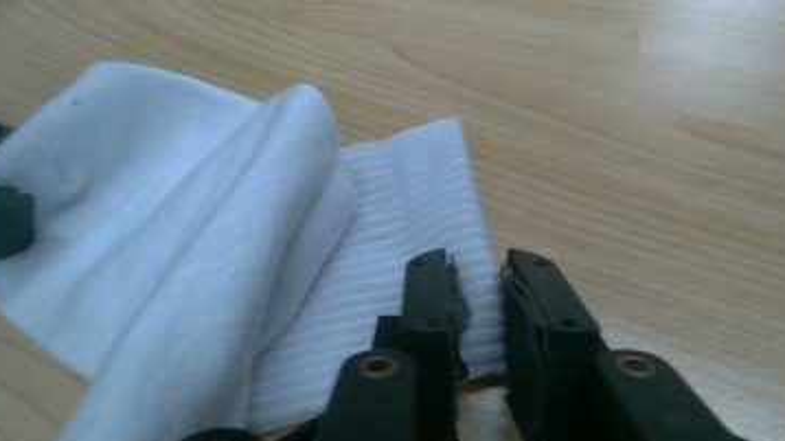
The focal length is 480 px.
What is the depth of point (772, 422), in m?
0.101
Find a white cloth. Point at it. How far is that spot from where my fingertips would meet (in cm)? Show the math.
Where the fingertips would meet: pixel (473, 290), depth ≈ 11.2 cm
White cloth: pixel (205, 279), depth ≈ 8.6 cm
Ahead = object depth − fingertip depth = 8.6 − 11.2 = -2.6 cm
Right of the fingertips ≈ -5.0 cm
Down from the fingertips ≈ -0.3 cm
Straight-line distance = √(ahead² + right² + down²) = √((-2.6)² + (-5.0)² + (-0.3)²) = 5.6 cm
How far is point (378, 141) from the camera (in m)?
0.136
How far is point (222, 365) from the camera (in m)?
0.085
